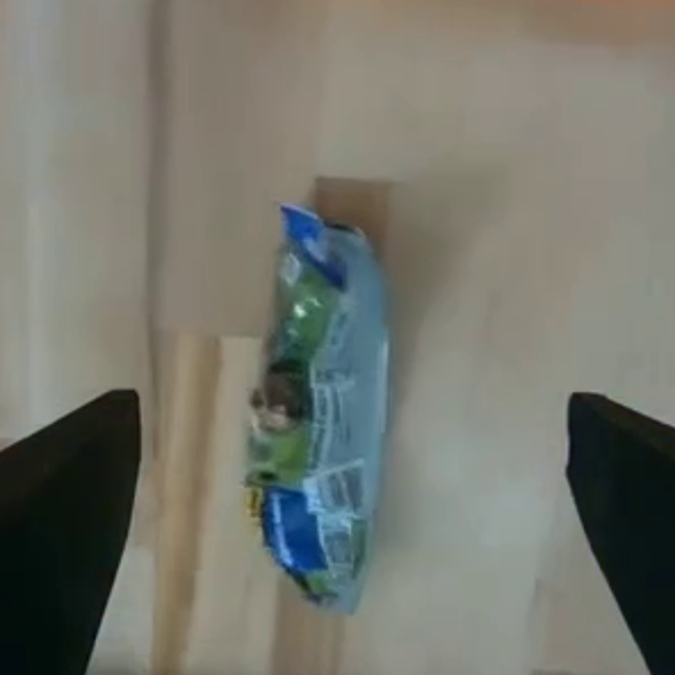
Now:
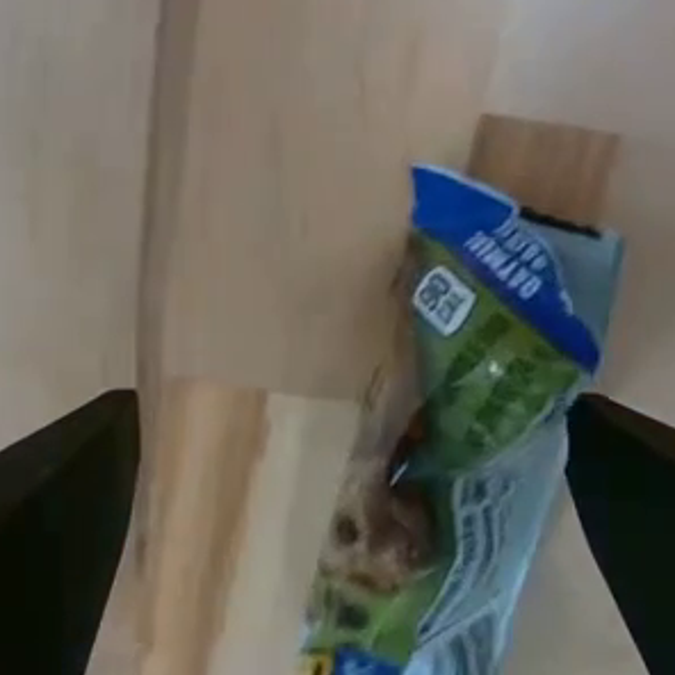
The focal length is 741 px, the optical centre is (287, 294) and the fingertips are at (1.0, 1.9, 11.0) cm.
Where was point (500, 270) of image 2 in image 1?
[313, 251]
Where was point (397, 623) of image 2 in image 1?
[290, 456]
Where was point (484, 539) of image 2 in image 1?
[330, 402]
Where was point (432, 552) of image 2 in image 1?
[302, 409]
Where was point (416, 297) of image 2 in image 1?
[282, 271]
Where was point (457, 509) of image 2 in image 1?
[313, 384]
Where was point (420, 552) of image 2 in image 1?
[295, 409]
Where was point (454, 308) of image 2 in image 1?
[294, 273]
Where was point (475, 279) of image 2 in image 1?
[303, 257]
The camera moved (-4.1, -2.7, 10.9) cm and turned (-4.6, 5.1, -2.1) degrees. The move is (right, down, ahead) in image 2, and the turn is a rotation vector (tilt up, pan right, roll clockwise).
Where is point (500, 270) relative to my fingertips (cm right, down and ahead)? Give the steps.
In image 1: (313, 251)
Lens distortion: small
With the camera's turn undone = (313, 251) rotated by (4.6, -5.1, 2.1) degrees = (250, 191)
Shift in x = 250 - 500 = -250 px
Pixels from centre = 250 - 287 = -37 px
Depth = (focal length * move right - pixels from centre * move ahead) / shift = (741 * (-4.1) - (-37) * 10.9) / (-250) = (-3038.1 - (-403.3)) / (-250) = -2634.8 / (-250) = 10.5 cm
Right of the camera = (x - centre x) * depth / focal length = (500 - 287) * 10.5 / 741 = 3.0 cm
Down from the camera = (y - centre y) * depth / focal length = (270 - 294) * 10.5 / 741 = -0.3 cm
From the fingertips = (right, down, depth) - fingertips = (3.0, -0.3, 10.5) - (1.0, 1.9, 11.0) = (2.0, -2.2, -0.5) cm
Between the fingers? no
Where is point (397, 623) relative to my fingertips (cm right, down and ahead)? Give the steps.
In image 1: (290, 456)
Lens distortion: small
With the camera's turn undone = (290, 456) rotated by (4.6, -5.1, 2.1) degrees = (219, 394)
Shift in y = 394 - 623 = -229 px
Pixels from centre = 394 - 294 = 100 px
Depth = (focal length * move down - pixels from centre * move ahead) / shift = (741 * (-2.7) - 100 * 10.9) / (-229) = (-2000.7 - 1090) / (-229) = -3090.7 / (-229) = 13.5 cm
Right of the camera = (x - centre x) * depth / focal length = (397 - 287) * 13.5 / 741 = 2.0 cm
Down from the camera = (y - centre y) * depth / focal length = (623 - 294) * 13.5 / 741 = 6.0 cm
From the fingertips = (right, down, depth) - fingertips = (2.0, 6.0, 13.5) - (1.0, 1.9, 11.0) = (1.0, 4.1, 2.5) cm
Between the fingers? no
